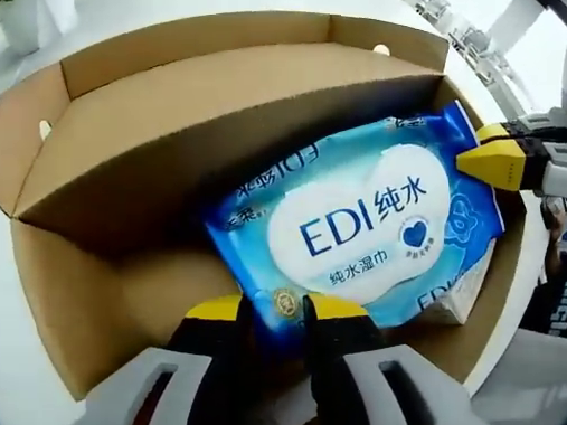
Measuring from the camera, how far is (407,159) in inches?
4.54

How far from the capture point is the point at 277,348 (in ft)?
0.35

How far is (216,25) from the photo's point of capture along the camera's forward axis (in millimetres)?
159

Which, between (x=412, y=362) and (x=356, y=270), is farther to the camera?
(x=356, y=270)

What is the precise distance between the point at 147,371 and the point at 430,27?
1.05 metres

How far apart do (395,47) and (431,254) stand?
0.20m

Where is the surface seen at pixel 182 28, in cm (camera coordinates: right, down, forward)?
(-8.6, -15.5, 14.3)

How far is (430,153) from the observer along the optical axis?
0.12 meters

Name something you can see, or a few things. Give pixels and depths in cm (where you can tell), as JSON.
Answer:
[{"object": "white oval label", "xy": [359, 233], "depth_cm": 11.3}, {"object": "brown shoe box", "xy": [191, 138]}]

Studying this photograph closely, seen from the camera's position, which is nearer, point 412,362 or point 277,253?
point 412,362

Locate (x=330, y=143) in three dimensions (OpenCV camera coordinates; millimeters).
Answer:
(24, -34, 114)

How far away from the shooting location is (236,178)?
0.403 feet

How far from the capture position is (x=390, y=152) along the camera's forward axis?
0.12m

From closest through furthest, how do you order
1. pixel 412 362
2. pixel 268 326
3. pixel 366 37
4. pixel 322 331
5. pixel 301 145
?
pixel 412 362 → pixel 322 331 → pixel 268 326 → pixel 301 145 → pixel 366 37

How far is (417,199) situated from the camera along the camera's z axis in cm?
11.4

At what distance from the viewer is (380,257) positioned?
4.48 inches

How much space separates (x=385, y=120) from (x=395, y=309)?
0.344 feet

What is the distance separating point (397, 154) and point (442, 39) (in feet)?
0.51
